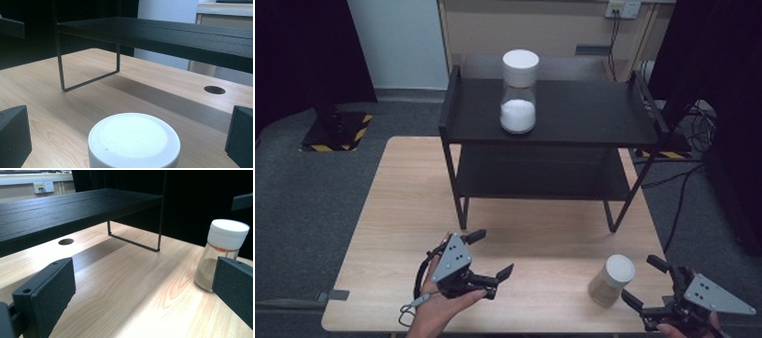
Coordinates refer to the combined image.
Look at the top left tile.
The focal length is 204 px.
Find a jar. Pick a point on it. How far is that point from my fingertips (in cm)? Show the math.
Where the fingertips would meet: at (125, 109), depth: about 11.2 cm
Jar: at (133, 159), depth: about 10.9 cm
Forward = object depth - fingertip depth = 10.9 - 11.2 = -0.3 cm
Right of the fingertips: about 0.4 cm
Down from the fingertips: about 2.6 cm
Distance = sqrt(forward^2 + right^2 + down^2) = sqrt((-0.3)^2 + 0.4^2 + 2.6^2) = 2.6 cm
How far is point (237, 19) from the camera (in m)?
1.359
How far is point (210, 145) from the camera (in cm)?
35.5
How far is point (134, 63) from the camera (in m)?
0.784
